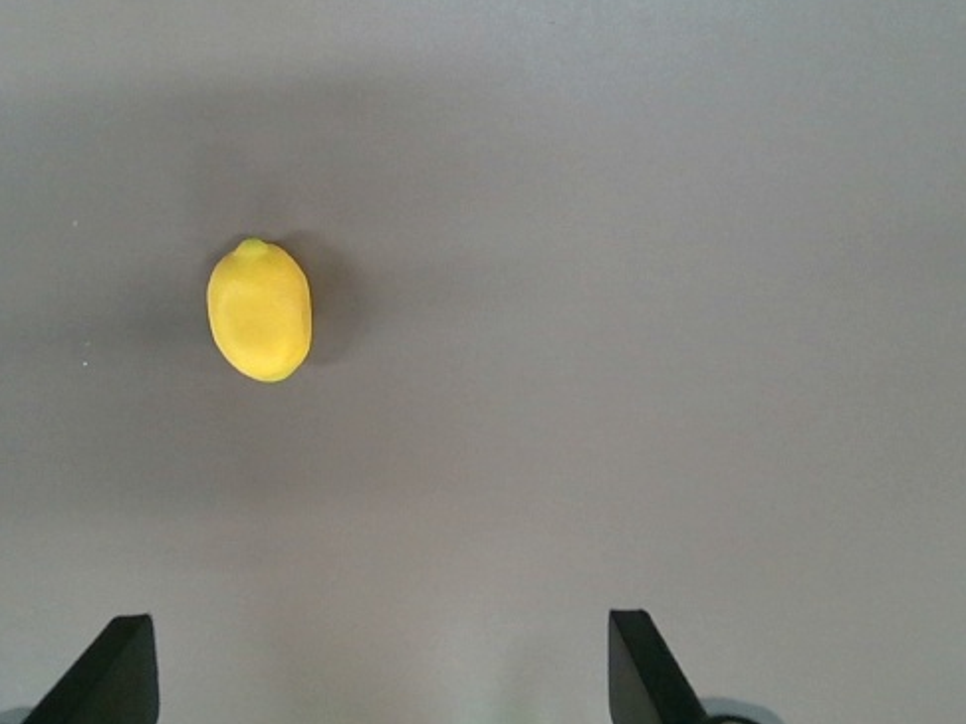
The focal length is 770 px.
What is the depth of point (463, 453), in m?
0.55
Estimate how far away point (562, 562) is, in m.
0.58
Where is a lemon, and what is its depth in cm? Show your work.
Location: (258, 288)
Edge pixels: (258, 241), (258, 379)
Span in pixels = 379 - 241 = 138 px
Actual span ≈ 8.6 cm
Depth = focal length × actual span / span in pixels = 770 × 8.6 / 138 = 48.0 cm
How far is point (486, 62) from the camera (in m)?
0.45
